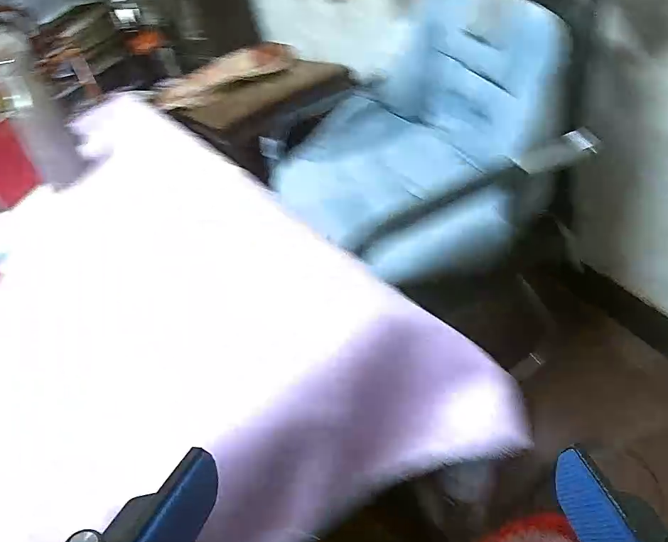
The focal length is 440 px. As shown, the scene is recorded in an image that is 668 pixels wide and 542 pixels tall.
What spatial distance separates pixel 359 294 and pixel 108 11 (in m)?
4.875

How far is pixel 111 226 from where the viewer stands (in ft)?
1.155

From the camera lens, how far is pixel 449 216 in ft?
1.940

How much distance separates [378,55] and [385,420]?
1263 millimetres

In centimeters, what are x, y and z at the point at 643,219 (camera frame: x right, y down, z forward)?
(64.6, -13.2, 75.9)

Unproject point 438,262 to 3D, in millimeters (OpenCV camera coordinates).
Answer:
(144, -13, 596)

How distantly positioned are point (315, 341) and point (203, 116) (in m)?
1.349

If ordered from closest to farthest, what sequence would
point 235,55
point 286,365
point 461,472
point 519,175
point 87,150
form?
1. point 286,365
2. point 461,472
3. point 519,175
4. point 87,150
5. point 235,55

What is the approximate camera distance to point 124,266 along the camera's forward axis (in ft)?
0.968

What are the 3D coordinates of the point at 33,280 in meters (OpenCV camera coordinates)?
(-0.283, -0.002, 0.341)

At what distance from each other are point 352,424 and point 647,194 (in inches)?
33.60

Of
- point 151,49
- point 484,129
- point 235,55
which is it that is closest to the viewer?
point 484,129

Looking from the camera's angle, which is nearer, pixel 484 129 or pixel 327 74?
pixel 484 129

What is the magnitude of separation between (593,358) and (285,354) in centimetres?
98.4

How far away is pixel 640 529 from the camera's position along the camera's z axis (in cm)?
5.9

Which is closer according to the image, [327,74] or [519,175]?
[519,175]

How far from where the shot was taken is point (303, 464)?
7.17 inches

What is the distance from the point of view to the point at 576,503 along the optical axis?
0.086 meters

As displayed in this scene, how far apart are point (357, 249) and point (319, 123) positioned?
0.542 m

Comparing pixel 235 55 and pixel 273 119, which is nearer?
pixel 273 119

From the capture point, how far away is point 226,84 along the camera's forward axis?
1.448 metres

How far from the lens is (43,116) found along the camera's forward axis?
45.7 centimetres

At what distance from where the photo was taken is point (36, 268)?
358mm
